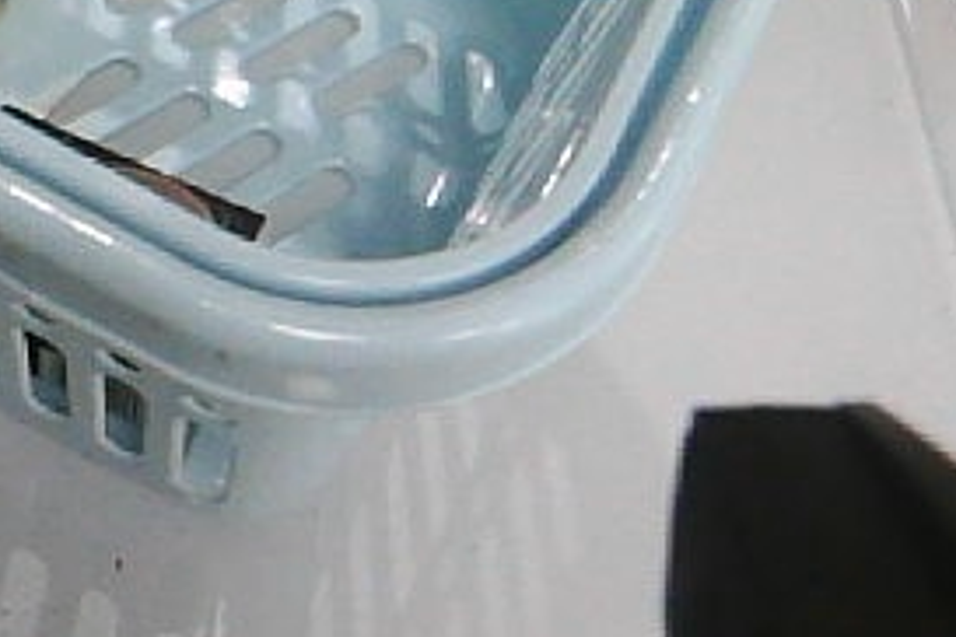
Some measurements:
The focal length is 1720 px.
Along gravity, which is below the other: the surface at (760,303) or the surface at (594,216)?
The surface at (760,303)
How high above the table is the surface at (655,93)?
18.6 centimeters
